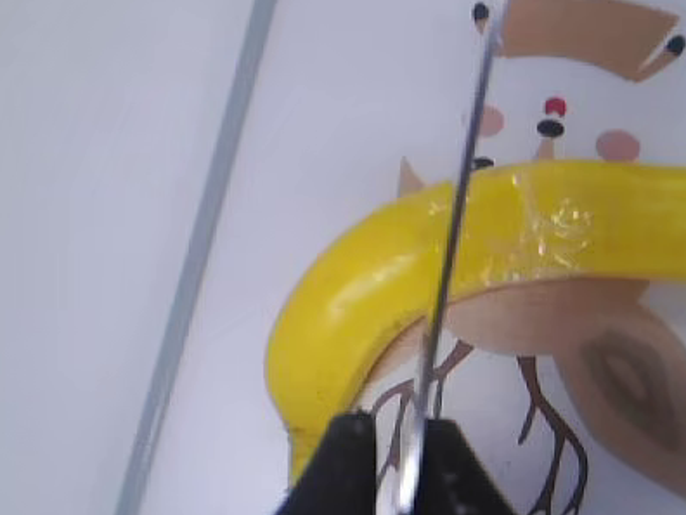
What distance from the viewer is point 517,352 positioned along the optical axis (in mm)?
259

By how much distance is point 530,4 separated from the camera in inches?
10.95

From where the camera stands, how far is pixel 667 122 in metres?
0.26

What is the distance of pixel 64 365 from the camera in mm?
297

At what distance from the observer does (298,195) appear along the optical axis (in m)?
0.28

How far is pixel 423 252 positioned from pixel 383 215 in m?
0.02

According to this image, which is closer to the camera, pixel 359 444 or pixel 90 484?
pixel 359 444

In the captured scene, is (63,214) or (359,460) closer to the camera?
(359,460)

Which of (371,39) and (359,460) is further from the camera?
(371,39)

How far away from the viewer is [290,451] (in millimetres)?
261

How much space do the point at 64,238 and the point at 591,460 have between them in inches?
7.54

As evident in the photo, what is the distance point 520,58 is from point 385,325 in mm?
101

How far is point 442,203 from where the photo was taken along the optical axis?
239mm

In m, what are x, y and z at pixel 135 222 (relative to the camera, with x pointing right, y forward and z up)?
(-0.072, 0.299, 0.012)

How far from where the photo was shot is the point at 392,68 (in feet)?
0.93

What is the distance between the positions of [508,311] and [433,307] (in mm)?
29

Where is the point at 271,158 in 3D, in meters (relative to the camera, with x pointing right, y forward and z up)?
(-0.024, 0.288, 0.033)

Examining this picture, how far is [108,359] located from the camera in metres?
0.29

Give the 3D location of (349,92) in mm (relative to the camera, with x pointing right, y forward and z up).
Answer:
(2, 285, 55)

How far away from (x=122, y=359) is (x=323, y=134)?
4.03 inches

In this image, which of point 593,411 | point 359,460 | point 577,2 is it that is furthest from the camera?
point 577,2

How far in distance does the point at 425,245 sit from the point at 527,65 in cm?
7.9

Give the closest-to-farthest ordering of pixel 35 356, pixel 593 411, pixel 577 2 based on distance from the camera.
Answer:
pixel 593 411, pixel 577 2, pixel 35 356
